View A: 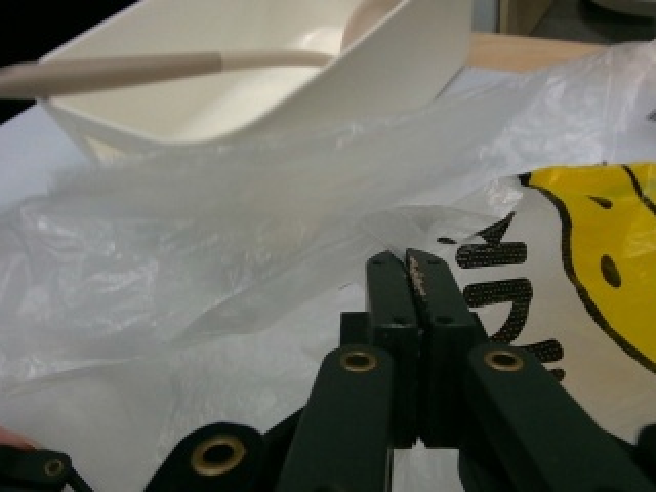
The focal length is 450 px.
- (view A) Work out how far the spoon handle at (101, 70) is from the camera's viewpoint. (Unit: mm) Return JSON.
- {"estimate_mm": 255}
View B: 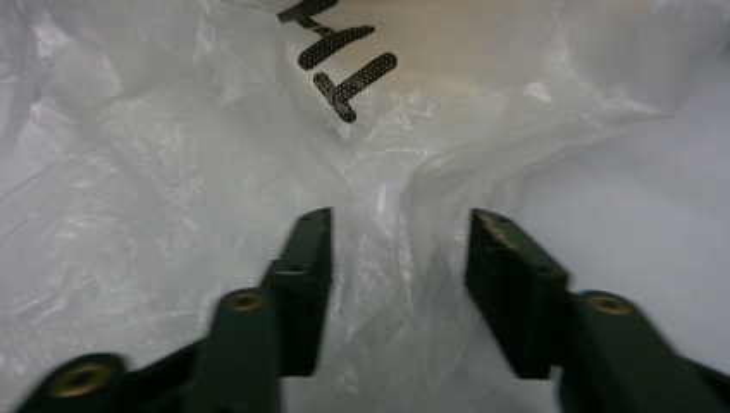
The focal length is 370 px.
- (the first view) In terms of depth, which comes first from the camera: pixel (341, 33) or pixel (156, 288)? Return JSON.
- {"estimate": "pixel (156, 288)"}
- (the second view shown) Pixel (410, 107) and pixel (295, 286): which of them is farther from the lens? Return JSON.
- {"estimate": "pixel (410, 107)"}
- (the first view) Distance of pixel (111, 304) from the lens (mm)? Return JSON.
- {"estimate_mm": 270}
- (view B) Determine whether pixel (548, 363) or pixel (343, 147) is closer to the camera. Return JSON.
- {"estimate": "pixel (548, 363)"}
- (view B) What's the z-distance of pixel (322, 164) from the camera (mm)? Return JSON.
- {"estimate_mm": 164}
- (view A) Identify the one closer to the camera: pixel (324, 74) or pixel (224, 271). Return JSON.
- {"estimate": "pixel (324, 74)"}
